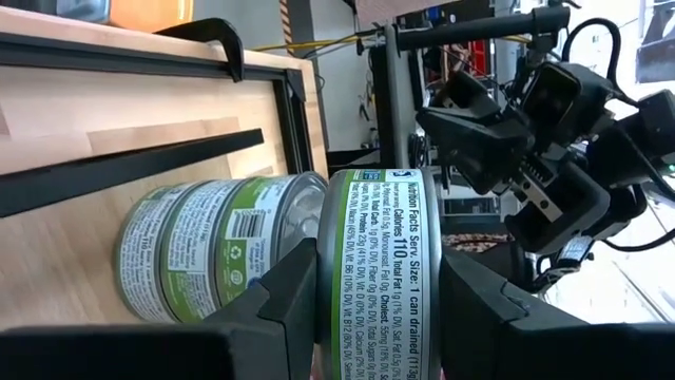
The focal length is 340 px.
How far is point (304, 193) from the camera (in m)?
0.162
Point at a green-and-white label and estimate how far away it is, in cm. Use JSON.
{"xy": [381, 320], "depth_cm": 8.3}
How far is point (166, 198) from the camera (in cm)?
17.9
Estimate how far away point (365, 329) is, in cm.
8.4
